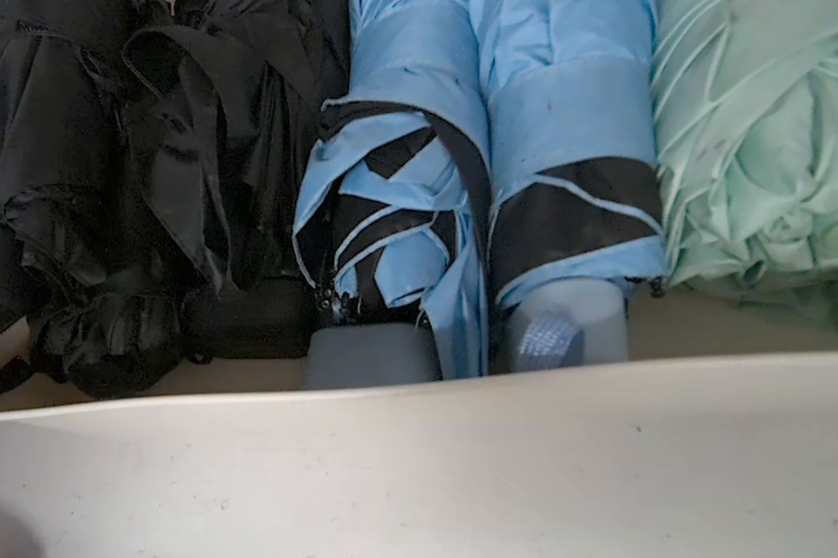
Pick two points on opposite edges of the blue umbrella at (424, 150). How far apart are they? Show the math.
Physical size ≈ 5.7 cm
Opposite edges: (314, 150), (487, 151)
Size in pixels = √((487 − 314)² + (151 − 150)²) = 173 px
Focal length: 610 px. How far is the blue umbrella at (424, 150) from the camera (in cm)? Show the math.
Distance from the camera = focal length × physical size ÷ size in pixels = 610 × 5.7 ÷ 173 = 20.1 cm
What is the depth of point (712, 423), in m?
0.198
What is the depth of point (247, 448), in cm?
25.0
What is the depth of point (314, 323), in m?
0.236
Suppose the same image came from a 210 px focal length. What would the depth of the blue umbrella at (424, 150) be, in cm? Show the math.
Distance from the camera = focal length × physical size ÷ size in pixels = 210 × 5.7 ÷ 173 = 6.9 cm
